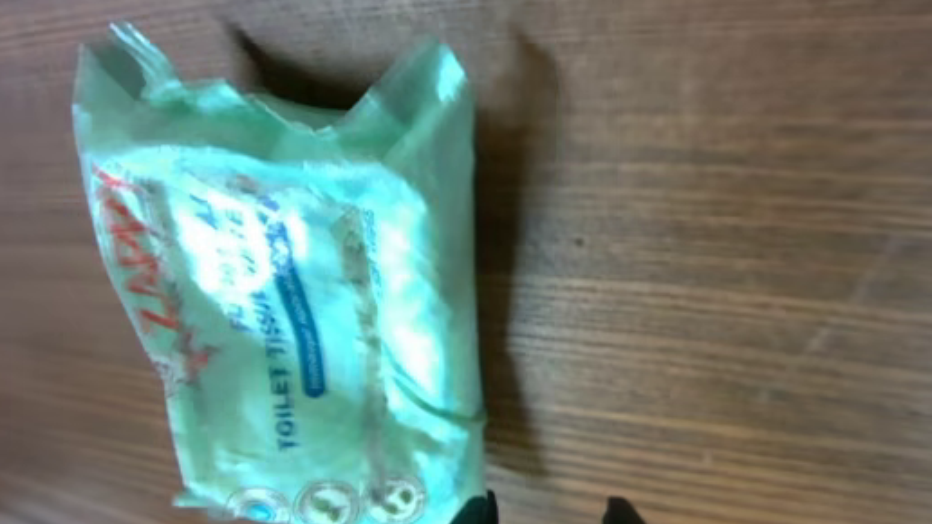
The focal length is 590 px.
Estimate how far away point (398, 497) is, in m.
0.136
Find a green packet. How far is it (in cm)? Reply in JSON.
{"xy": [284, 210], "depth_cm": 10.6}
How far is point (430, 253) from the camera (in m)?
0.107
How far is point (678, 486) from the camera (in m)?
0.148
